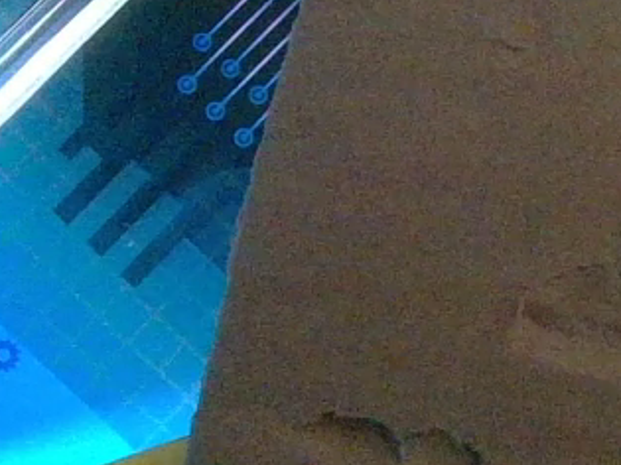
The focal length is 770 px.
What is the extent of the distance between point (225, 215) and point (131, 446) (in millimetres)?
228

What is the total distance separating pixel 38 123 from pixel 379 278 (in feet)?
2.399

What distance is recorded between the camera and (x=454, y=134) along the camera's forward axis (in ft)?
0.261

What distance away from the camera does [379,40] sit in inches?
3.37

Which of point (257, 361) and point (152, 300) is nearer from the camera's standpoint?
point (257, 361)

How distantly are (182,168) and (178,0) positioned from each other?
159mm

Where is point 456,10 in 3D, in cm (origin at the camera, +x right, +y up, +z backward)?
(1.6, 2.5, -8.4)

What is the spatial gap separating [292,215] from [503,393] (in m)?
0.028

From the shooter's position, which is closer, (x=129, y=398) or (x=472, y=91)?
(x=472, y=91)

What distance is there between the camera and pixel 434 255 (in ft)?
0.251

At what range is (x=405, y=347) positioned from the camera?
0.075m

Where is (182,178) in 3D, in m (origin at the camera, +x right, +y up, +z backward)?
(-0.117, 0.051, -0.745)

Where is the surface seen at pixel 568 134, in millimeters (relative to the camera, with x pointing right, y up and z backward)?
(27, 10, -77)

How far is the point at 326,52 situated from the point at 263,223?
0.82 inches

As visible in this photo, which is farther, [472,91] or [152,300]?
[152,300]

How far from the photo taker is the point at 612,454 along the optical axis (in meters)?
0.068

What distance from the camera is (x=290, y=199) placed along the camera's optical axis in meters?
0.083

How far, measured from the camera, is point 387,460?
0.239ft

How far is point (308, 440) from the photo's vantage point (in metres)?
0.075

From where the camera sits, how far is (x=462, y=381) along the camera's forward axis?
7.3 cm

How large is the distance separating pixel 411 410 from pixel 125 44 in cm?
72.6
